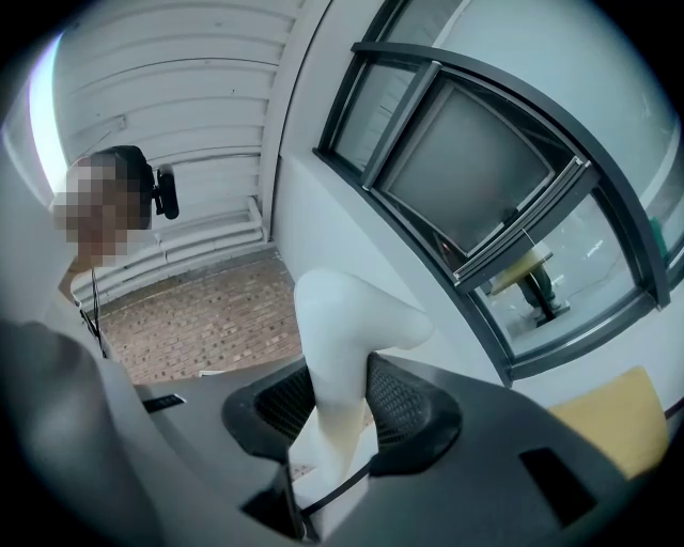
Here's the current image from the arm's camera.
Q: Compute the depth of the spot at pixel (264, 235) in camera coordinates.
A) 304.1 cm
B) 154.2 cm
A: B
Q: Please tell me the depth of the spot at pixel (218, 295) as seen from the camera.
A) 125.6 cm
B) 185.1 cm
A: A
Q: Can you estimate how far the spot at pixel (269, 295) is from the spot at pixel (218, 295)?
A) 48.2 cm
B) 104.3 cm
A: A
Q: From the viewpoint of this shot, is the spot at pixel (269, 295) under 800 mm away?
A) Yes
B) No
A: B
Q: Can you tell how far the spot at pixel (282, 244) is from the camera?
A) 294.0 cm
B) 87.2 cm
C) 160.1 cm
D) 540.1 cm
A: C
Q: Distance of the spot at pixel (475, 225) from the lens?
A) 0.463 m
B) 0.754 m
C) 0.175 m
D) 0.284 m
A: B
